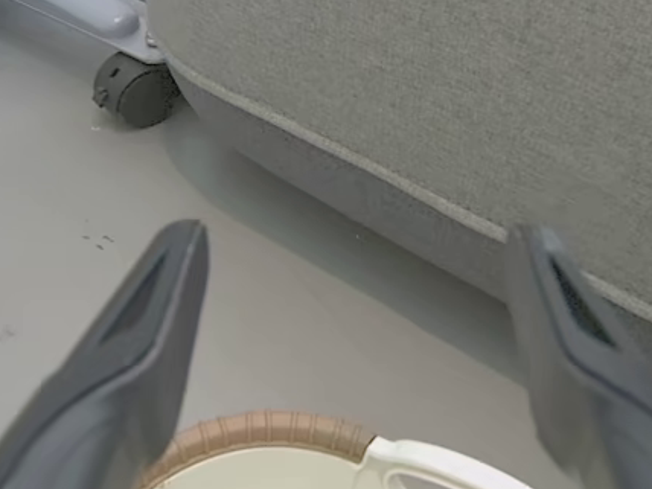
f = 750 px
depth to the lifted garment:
No lifted garment visible.
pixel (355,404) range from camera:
0.42 metres.
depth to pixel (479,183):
0.36 metres.
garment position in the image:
Not in the image.
